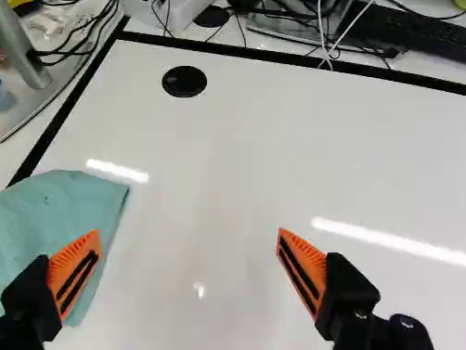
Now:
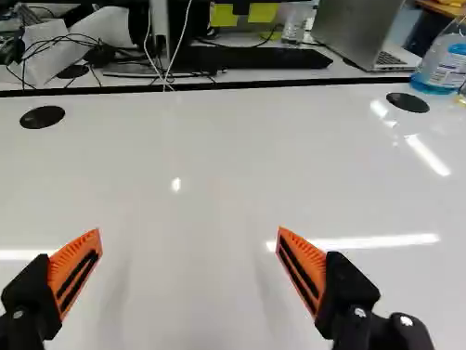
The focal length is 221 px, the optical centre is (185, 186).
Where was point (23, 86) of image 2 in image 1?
[164, 33]
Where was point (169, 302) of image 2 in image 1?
[325, 347]
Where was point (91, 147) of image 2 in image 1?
[241, 137]
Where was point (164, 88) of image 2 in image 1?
[322, 64]
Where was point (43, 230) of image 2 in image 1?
[203, 231]
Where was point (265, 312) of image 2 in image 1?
out of view
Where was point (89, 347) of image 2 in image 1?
out of view
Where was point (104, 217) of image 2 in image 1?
[260, 234]
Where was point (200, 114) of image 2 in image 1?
[367, 118]
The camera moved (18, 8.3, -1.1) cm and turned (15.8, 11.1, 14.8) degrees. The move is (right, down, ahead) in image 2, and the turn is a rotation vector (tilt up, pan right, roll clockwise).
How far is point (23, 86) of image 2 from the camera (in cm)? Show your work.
In image 1: (164, 33)
Lens distortion: small
Without the rotation = (164, 33) rotated by (-15.8, -11.1, -14.8) degrees = (97, 119)
Parallax in x = 97 - 23 = 74 px
Pixels from centre = 97 - 185 = -88 px
Depth = (focal length * move right - pixels from centre * move ahead) / parallax = (221 * 18 - (-88) * (-1.1)) / 74 = (3978 - 96.8) / 74 = 3881.2 / 74 = 52.4 cm
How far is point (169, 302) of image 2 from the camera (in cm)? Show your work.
In image 1: (325, 347)
Lens distortion: small
Without the rotation = (325, 347) rotated by (-15.8, -11.1, -14.8) degrees = (343, 387)
Parallax in x = 343 - 169 = 174 px
Pixels from centre = 343 - 185 = 158 px
Depth = (focal length * move right - pixels from centre * move ahead) / parallax = (221 * 18 - 158 * (-1.1)) / 174 = (3978 - (-173.8)) / 174 = 4151.8 / 174 = 23.9 cm
